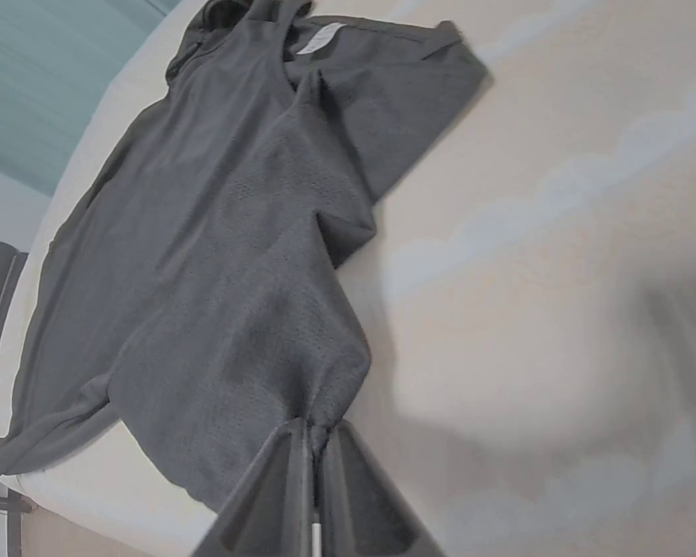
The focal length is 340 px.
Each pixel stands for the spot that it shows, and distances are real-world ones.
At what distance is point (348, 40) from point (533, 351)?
0.188 metres

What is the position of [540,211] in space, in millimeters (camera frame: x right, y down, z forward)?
(58, -19, 96)

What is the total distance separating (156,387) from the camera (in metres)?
0.148

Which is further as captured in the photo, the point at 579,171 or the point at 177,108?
the point at 177,108

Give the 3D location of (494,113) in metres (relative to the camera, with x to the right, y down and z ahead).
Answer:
(0.055, -0.059, 0.114)

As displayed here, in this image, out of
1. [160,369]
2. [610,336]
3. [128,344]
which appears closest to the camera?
[610,336]

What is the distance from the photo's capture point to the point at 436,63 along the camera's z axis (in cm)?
12.3

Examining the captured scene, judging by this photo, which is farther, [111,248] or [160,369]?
[111,248]

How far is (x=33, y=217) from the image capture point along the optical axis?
1808 millimetres

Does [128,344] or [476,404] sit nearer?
[476,404]

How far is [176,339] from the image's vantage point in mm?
152

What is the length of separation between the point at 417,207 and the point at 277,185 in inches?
2.19

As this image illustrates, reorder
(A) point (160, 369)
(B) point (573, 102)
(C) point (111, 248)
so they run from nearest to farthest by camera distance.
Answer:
(B) point (573, 102), (A) point (160, 369), (C) point (111, 248)

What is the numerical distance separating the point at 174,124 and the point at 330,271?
268mm

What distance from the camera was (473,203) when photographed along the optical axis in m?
0.109

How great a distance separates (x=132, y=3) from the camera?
1.072 metres

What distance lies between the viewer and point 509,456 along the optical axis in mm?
81

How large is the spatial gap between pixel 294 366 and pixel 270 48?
0.693ft

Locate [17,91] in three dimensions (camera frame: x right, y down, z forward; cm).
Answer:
(-184.3, -102.8, 121.5)

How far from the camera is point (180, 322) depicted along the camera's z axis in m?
0.156

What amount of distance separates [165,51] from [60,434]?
26.90 inches

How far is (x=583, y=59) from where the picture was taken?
0.099 m

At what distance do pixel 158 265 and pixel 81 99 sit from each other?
82.34 inches
